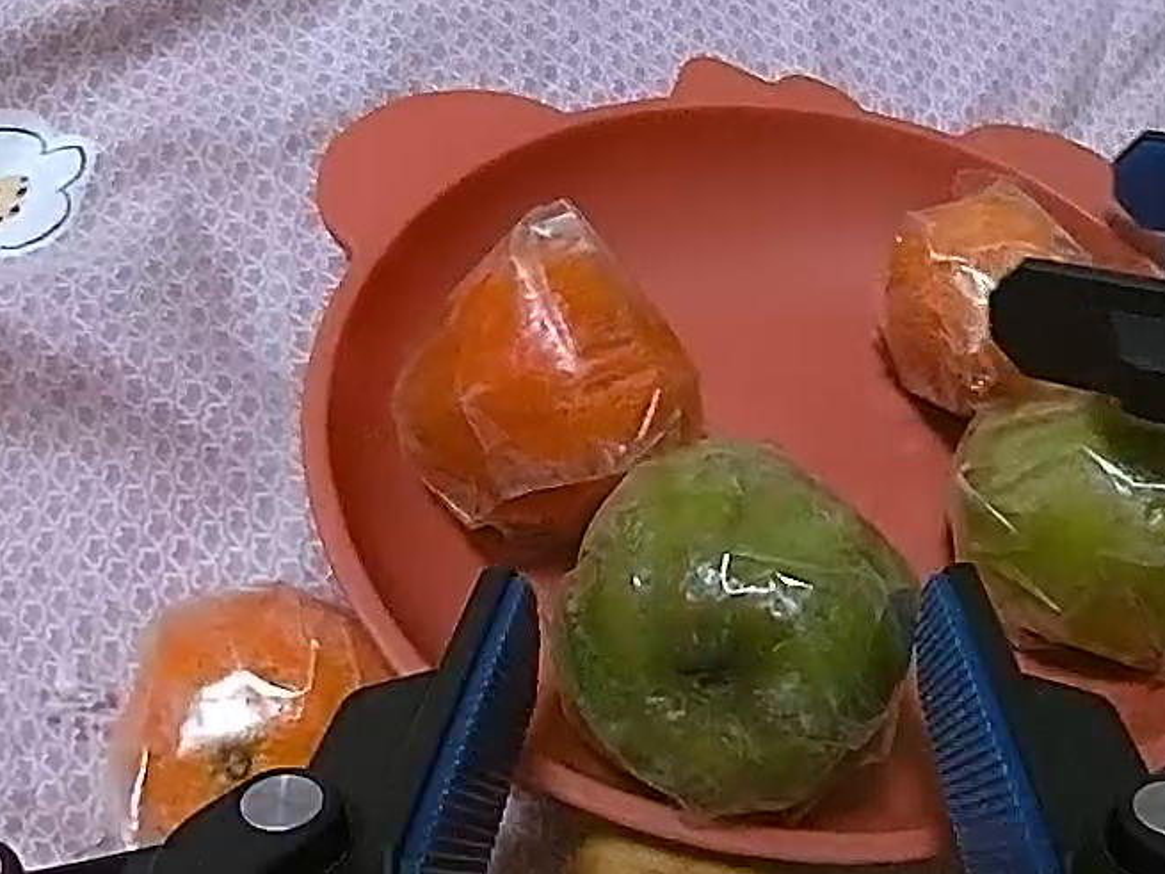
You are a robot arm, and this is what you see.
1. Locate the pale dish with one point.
This photo doesn't show any pale dish.
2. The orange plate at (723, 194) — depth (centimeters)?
About 19.3 cm.
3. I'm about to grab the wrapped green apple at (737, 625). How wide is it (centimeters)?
About 4.1 cm.
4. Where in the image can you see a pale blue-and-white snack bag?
I'd need a view that shows the pale blue-and-white snack bag, and this one doesn't.
